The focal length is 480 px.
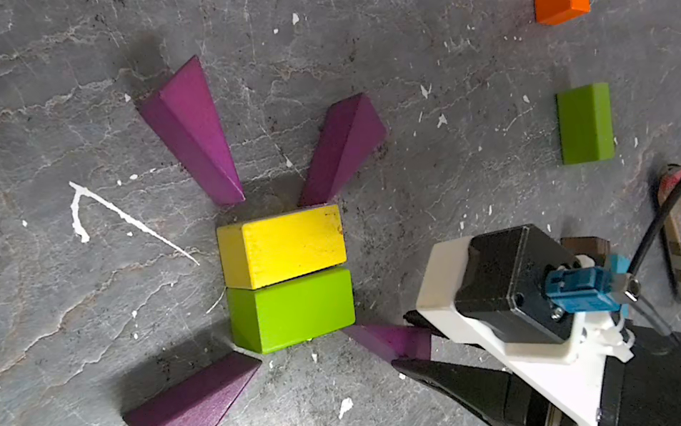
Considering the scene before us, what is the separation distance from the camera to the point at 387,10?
0.330 metres

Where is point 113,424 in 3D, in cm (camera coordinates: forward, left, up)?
(19.6, 10.2, -8.9)

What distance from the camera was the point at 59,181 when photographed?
0.628 ft

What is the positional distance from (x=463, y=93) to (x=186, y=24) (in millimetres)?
215

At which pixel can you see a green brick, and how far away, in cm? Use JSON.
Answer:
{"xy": [289, 309], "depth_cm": 22.9}

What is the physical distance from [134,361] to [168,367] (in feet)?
0.055

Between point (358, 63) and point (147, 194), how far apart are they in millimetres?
158

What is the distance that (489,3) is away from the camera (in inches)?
15.93

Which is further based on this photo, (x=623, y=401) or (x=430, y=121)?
(x=430, y=121)

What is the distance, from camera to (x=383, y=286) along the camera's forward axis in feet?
1.023

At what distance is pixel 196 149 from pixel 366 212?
128 millimetres

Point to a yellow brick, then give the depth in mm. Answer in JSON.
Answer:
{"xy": [282, 246], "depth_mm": 229}

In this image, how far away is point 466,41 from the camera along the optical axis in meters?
0.383

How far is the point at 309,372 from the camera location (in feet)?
0.884

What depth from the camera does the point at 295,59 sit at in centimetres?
27.9

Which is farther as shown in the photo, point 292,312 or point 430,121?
point 430,121

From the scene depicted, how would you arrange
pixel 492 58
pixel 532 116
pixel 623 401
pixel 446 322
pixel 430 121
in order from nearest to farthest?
pixel 446 322 < pixel 623 401 < pixel 430 121 < pixel 492 58 < pixel 532 116

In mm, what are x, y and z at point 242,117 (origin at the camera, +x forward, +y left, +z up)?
(254, 53, 47)

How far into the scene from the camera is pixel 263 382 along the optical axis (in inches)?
9.80
